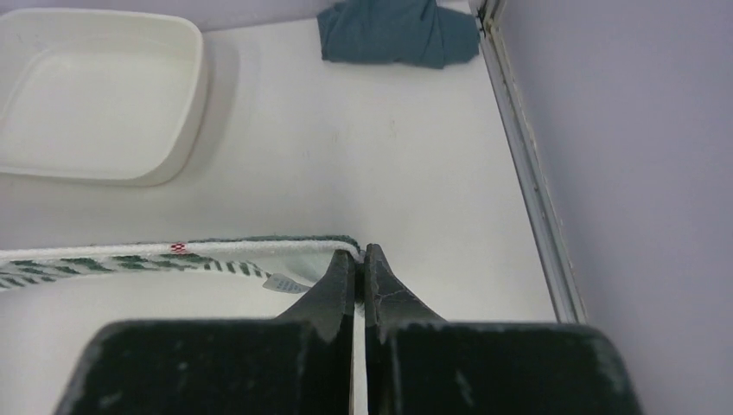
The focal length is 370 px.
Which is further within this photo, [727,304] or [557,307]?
[557,307]

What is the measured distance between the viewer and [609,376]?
3.1 centimetres

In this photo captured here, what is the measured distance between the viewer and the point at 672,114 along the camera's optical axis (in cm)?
34.1

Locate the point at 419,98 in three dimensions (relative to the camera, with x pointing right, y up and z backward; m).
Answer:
(0.088, 0.177, -0.596)

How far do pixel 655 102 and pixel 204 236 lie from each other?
559 millimetres

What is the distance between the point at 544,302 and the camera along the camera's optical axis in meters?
0.489

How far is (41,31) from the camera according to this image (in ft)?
1.985

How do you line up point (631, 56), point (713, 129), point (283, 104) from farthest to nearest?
point (283, 104) > point (631, 56) > point (713, 129)

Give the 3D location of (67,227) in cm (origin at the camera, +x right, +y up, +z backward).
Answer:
(-43.7, -2.8, -54.5)

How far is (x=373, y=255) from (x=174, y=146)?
0.463 m

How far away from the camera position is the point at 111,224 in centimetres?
54.4

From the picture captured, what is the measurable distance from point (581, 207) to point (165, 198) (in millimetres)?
593

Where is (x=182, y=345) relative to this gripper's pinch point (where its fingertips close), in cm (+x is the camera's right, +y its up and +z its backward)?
(-1.5, 0.5, 11.6)

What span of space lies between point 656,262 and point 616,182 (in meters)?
0.096

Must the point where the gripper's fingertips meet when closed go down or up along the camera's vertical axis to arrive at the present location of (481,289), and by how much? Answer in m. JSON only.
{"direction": "down", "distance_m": 0.090}

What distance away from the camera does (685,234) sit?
13.73 inches

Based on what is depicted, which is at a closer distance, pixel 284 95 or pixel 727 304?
pixel 727 304

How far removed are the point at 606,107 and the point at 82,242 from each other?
2.343ft

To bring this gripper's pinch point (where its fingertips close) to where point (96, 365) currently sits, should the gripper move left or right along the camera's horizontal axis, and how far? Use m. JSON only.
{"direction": "left", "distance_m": 0.022}

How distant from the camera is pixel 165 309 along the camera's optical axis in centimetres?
50.1

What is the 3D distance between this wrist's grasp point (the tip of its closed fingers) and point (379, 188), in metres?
0.402

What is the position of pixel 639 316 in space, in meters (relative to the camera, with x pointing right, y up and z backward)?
(0.318, -0.125, -0.428)

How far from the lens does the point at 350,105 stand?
597mm

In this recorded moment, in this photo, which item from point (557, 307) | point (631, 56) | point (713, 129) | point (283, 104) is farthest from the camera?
point (283, 104)

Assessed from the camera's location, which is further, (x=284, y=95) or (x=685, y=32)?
(x=284, y=95)

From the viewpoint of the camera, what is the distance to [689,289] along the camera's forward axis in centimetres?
35.6

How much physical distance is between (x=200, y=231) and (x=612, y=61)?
55.8 cm
